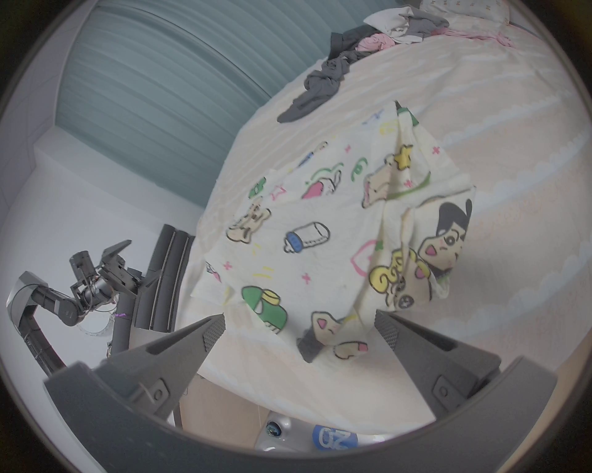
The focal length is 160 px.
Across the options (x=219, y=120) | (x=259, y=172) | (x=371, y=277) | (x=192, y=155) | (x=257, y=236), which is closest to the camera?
(x=371, y=277)

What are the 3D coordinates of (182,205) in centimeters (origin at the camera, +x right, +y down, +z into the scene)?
(-149.0, -41.3, 181.8)

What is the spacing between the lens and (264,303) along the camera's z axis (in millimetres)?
121

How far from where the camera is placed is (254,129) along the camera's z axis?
670mm

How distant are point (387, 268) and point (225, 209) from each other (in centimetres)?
42.3

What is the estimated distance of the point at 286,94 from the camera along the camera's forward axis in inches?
24.22

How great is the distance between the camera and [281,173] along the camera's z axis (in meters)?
0.227

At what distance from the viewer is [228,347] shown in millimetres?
184

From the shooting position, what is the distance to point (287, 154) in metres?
0.300

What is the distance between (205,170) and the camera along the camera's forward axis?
5.354 ft

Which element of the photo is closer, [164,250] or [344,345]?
[344,345]

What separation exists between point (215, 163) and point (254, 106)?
770 millimetres

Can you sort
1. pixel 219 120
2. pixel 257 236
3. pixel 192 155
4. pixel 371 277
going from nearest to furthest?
pixel 371 277
pixel 257 236
pixel 219 120
pixel 192 155

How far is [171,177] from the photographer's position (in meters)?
1.567

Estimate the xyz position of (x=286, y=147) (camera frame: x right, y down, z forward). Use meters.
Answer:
(-0.020, -0.198, 0.324)

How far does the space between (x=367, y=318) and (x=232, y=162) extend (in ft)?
2.483

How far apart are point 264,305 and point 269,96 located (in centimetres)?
159.4

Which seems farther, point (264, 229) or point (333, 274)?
point (264, 229)

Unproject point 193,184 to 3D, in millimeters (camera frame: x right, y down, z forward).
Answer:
(-1275, -659, 1744)

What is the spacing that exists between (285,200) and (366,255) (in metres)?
0.097

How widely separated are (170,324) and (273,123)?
1.920m

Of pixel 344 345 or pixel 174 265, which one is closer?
pixel 344 345

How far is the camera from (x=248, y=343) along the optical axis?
0.537 feet
